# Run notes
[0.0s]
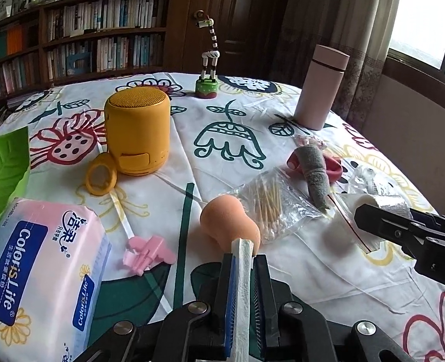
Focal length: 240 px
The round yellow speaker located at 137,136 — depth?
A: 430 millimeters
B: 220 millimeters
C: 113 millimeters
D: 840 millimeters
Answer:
B
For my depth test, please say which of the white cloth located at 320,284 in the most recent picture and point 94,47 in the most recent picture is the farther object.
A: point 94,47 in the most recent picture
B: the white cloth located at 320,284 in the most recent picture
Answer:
A
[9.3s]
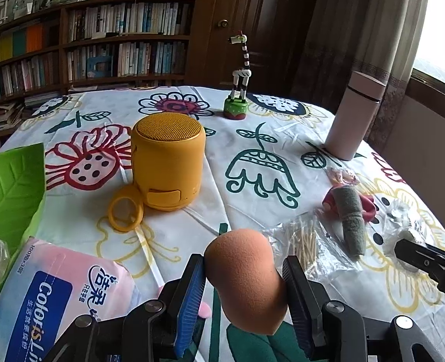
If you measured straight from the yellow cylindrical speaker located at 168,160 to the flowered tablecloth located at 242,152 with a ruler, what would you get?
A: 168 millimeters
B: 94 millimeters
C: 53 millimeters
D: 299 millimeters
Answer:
A
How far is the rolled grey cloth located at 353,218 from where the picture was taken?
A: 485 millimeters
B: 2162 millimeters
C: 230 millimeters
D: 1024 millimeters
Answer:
C
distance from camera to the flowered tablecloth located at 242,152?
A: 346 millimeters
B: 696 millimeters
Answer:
A
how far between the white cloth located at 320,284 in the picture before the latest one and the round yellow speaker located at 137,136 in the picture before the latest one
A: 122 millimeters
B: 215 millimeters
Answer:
B
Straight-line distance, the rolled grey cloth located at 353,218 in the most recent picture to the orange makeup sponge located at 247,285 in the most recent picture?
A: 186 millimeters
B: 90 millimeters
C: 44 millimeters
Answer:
A
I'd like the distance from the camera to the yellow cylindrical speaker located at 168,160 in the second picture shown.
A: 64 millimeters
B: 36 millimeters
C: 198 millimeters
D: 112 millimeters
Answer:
C
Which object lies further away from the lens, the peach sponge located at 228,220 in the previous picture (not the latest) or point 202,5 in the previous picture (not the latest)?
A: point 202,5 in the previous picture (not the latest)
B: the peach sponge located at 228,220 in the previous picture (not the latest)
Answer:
A
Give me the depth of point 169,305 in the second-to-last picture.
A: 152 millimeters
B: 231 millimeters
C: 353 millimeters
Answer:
A
